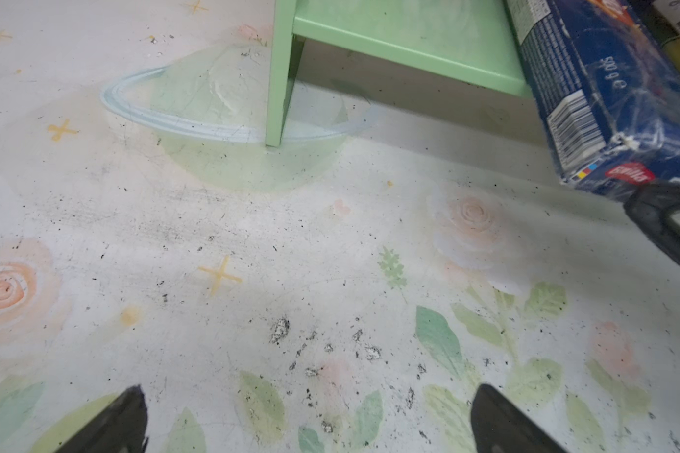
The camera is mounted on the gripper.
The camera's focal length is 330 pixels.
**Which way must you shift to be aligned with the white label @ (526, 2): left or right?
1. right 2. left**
1. right

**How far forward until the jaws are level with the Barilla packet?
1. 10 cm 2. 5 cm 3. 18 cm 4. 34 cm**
1. 10 cm

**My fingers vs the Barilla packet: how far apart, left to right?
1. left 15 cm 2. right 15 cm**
2. right 15 cm

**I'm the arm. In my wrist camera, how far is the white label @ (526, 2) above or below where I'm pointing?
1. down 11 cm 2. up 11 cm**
2. up 11 cm

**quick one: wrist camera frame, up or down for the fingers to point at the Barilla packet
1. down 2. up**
2. up

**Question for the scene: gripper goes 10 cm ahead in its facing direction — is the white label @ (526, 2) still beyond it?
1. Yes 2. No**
1. Yes

